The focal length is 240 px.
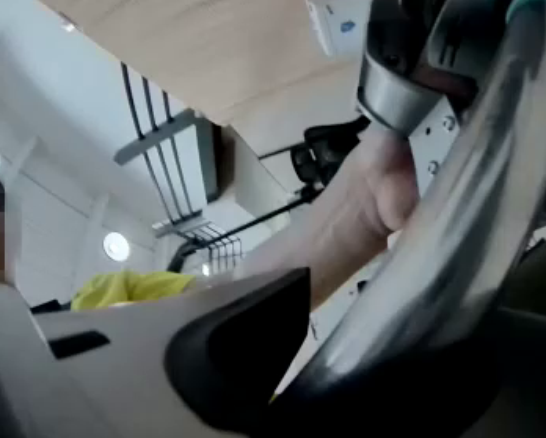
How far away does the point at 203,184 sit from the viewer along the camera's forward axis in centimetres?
336.7

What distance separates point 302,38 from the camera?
3.824 feet

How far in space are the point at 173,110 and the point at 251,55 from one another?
1.24 metres

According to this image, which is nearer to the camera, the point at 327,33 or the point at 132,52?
the point at 327,33

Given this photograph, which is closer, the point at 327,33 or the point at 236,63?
the point at 327,33

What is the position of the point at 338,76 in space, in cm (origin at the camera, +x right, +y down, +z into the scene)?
(47.7, -111.3, 157.6)

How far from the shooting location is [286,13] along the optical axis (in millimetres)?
974

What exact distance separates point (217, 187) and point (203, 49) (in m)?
2.43

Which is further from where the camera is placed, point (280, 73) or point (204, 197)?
point (204, 197)

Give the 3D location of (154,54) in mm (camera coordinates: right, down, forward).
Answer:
(-724, -863, 1112)

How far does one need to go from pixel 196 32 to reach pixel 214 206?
2.74m

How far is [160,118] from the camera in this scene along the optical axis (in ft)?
7.29

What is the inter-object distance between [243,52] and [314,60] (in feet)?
1.65

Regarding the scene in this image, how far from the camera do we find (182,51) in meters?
1.14

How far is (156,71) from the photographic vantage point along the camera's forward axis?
1247 millimetres

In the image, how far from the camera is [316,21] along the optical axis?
714mm

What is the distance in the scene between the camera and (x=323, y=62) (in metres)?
1.40

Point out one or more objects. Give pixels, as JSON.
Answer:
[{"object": "pole", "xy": [435, 278]}, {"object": "bare shiny metal handle", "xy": [491, 160]}]
